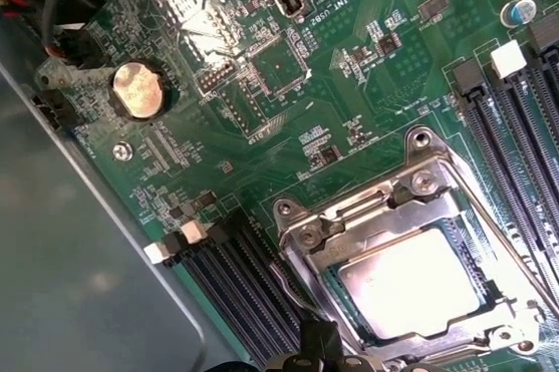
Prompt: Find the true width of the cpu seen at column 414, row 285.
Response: 4.3 centimeters

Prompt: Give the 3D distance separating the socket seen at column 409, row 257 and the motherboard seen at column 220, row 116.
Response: 8.7 centimeters

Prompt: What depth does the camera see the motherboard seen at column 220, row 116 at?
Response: 14.6 centimeters

